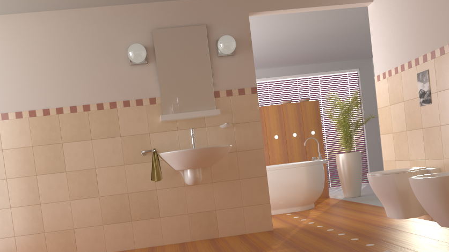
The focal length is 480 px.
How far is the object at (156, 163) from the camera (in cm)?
431.9
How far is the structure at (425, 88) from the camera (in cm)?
394.8
